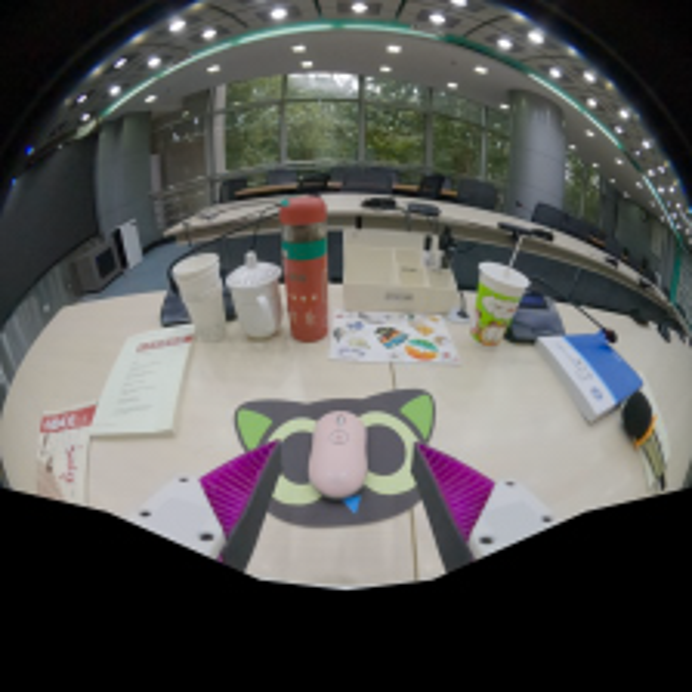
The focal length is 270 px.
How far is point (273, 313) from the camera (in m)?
0.418
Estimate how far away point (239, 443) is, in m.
0.286
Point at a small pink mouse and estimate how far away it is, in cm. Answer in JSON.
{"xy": [338, 468], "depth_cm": 23.1}
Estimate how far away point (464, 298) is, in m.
0.565
